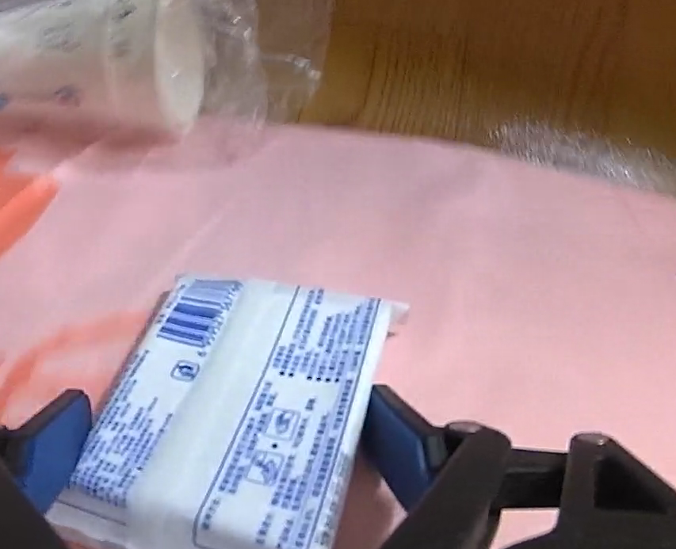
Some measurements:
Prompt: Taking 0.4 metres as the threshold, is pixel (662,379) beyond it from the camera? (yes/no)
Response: no

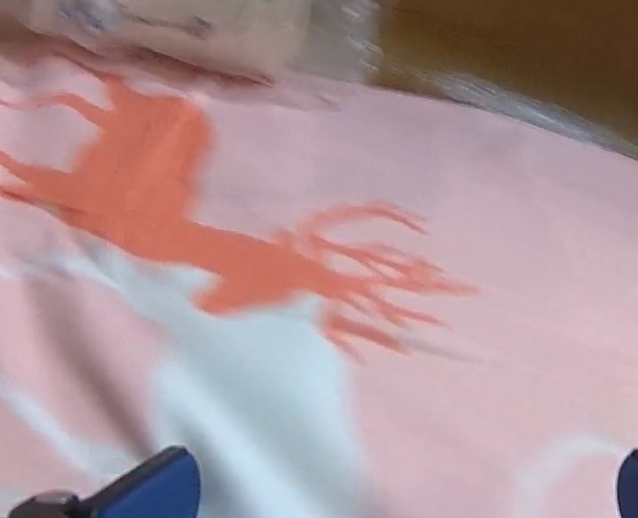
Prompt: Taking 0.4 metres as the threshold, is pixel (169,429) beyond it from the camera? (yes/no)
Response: no

